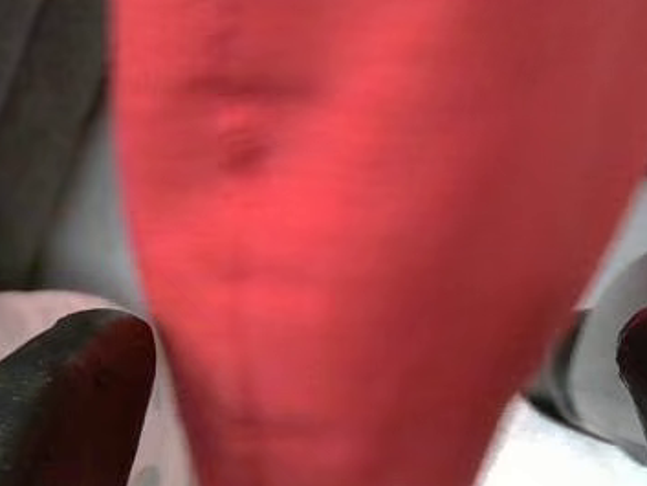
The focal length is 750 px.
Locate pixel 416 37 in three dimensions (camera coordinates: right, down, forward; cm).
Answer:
(0.9, -1.9, 7.1)

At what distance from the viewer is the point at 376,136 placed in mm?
74

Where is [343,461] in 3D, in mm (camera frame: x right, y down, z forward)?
(2, 27, 90)

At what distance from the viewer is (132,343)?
83 millimetres

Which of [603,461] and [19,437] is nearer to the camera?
[19,437]

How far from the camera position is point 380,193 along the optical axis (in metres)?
0.08

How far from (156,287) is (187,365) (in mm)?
10

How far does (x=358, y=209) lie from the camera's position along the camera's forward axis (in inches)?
2.99

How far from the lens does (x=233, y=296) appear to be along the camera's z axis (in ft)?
0.27

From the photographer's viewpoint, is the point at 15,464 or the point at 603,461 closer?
the point at 15,464

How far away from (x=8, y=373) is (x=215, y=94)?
0.04 m

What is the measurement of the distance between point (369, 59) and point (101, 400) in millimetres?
45

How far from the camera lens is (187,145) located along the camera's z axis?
0.259ft

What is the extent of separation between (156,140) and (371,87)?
0.94 inches

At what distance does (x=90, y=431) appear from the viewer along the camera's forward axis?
0.253 feet

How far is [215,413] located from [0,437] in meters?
0.03

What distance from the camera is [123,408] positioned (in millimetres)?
84

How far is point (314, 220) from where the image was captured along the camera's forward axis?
3.04 inches

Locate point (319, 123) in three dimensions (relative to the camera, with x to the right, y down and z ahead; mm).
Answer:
(0, -12, 75)
